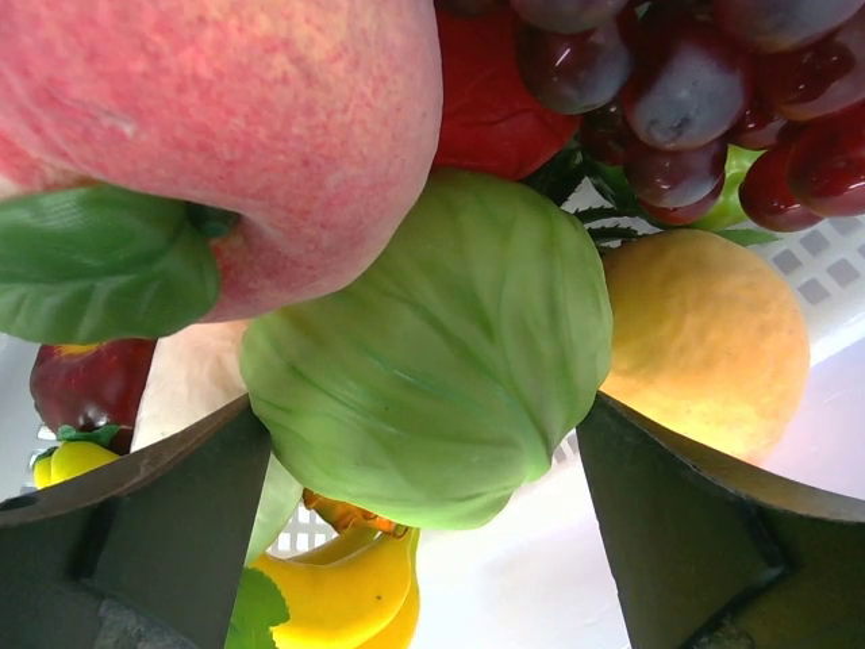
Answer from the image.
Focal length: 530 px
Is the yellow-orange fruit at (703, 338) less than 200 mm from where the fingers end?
yes
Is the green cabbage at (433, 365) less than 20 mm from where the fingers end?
no
